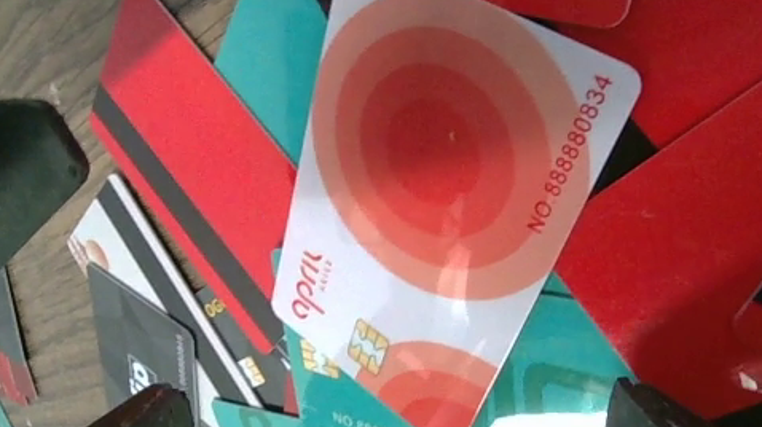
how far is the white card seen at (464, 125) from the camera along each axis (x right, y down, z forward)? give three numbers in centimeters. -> (1.2, -1.2, 10.2)
